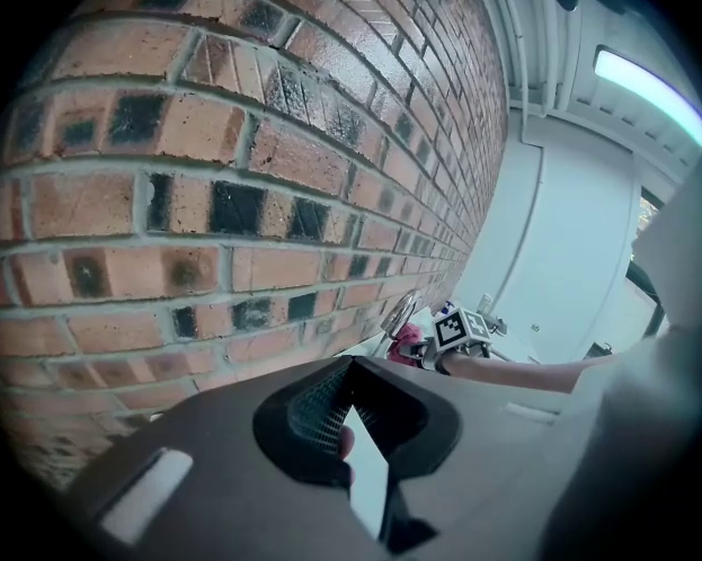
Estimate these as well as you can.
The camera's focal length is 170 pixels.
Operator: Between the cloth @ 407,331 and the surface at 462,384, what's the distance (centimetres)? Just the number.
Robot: 35
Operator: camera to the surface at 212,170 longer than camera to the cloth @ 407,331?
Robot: no
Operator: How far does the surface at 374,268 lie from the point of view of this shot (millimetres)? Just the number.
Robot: 322
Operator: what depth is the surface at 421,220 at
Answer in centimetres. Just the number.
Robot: 37
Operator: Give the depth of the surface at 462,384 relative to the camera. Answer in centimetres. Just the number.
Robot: 7
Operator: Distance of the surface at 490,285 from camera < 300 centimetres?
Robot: yes
